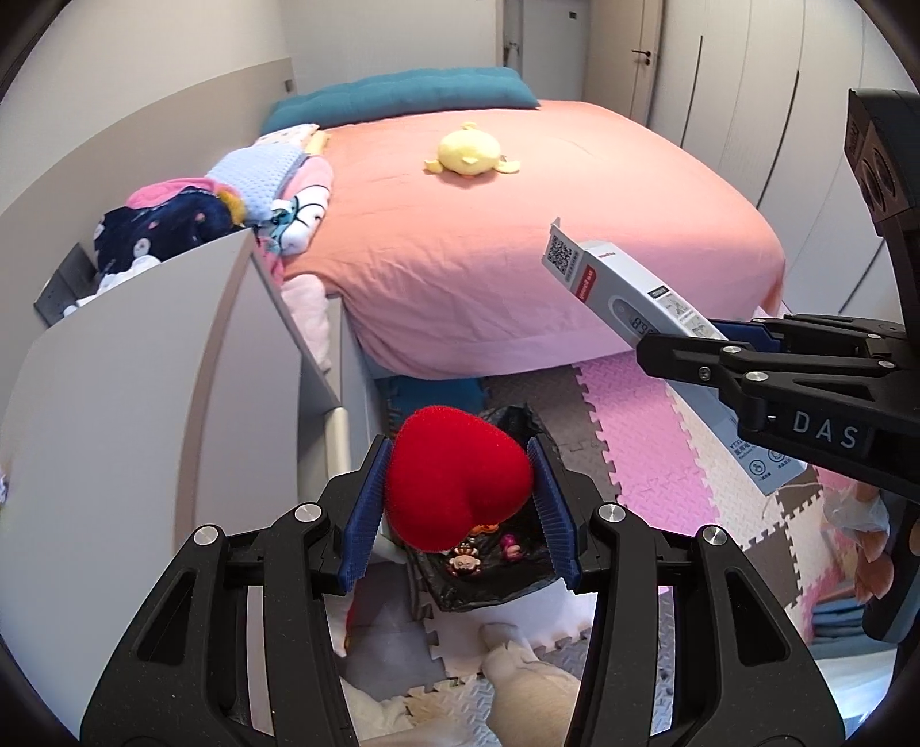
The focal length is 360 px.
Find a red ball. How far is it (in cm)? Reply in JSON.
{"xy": [458, 473], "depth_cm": 9.7}
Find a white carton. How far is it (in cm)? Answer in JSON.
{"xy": [602, 276], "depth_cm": 14.7}
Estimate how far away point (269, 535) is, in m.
0.064
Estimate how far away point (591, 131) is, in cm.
119.3
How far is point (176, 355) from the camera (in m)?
0.185
